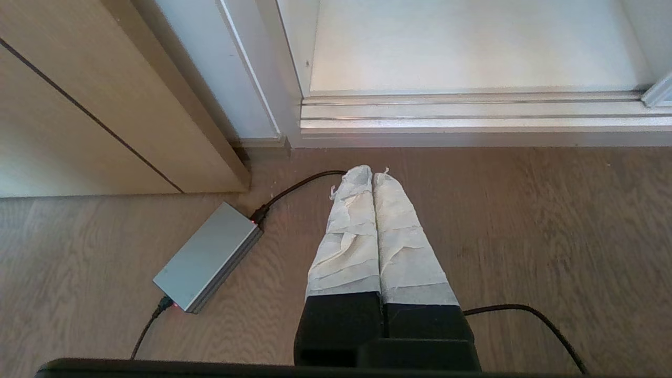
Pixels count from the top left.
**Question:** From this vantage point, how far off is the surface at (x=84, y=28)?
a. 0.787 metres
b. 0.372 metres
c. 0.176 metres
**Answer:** b. 0.372 metres

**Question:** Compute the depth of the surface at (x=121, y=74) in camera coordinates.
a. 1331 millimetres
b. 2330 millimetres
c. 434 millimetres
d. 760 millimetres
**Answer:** c. 434 millimetres

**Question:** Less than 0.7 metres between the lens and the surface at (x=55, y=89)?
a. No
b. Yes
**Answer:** b. Yes

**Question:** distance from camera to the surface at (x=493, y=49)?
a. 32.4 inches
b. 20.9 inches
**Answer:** a. 32.4 inches

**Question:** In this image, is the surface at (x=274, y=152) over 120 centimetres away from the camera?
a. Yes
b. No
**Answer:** b. No

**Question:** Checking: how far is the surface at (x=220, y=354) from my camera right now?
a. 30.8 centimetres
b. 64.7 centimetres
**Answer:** b. 64.7 centimetres

